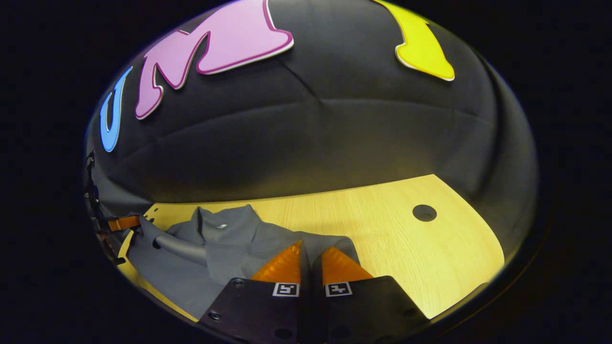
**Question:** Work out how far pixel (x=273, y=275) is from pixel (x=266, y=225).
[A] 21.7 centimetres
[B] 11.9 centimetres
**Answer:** [A] 21.7 centimetres

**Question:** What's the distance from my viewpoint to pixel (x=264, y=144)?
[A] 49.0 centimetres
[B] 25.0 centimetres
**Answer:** [B] 25.0 centimetres

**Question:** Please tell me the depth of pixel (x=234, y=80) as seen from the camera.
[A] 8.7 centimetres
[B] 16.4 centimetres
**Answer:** [B] 16.4 centimetres

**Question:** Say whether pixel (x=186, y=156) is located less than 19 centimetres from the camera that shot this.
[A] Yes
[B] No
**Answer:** [B] No

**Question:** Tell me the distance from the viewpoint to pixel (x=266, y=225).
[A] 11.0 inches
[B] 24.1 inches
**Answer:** [A] 11.0 inches

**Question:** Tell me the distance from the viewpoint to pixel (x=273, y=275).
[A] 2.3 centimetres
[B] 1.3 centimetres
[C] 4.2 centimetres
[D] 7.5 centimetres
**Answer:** [D] 7.5 centimetres

